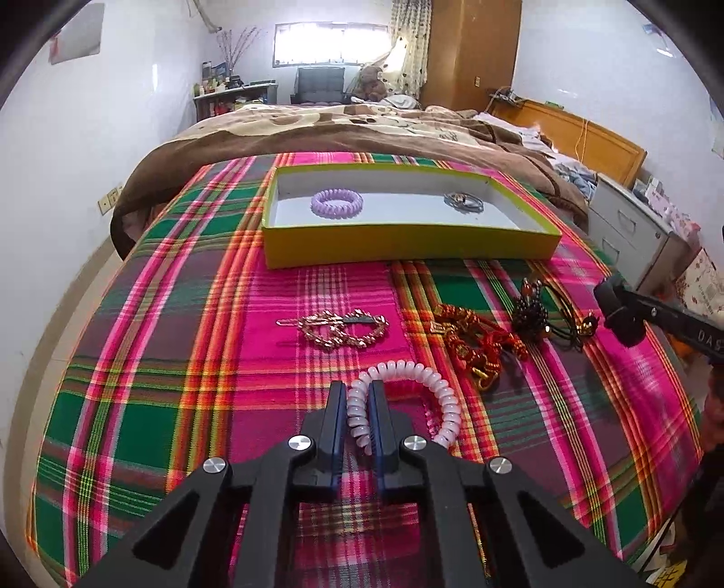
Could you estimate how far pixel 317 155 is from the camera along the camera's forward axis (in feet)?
1.32

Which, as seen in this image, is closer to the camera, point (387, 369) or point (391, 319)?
point (387, 369)

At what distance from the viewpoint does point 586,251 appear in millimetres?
277

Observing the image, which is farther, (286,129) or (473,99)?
(473,99)

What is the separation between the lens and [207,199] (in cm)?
27.5

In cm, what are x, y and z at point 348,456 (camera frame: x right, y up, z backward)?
(-0.5, -6.2, -11.3)

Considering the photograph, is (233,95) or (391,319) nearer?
(391,319)

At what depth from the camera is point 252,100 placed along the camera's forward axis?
6.140 feet

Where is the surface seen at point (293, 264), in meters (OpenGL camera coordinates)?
(-0.046, 0.037, -0.193)

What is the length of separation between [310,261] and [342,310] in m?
0.05

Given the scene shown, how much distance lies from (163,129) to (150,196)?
1556 mm

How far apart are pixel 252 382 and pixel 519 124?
235.8cm

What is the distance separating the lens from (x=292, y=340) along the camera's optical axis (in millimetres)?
154

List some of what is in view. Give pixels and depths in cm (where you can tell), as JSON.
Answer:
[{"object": "grey bangle", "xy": [463, 202]}, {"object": "yellow tray", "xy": [407, 246], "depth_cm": 20.1}, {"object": "plaid blanket", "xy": [150, 362], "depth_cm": 13.1}, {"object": "purple coil", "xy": [337, 203], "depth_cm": 27.1}, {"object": "white coil bracelet", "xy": [423, 393]}, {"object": "gold hair clip", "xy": [337, 327], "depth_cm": 16.2}]

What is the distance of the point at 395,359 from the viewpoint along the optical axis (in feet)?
0.50

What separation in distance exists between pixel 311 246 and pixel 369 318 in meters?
0.06

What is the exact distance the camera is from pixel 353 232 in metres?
0.18

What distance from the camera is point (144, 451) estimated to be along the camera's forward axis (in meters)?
0.10
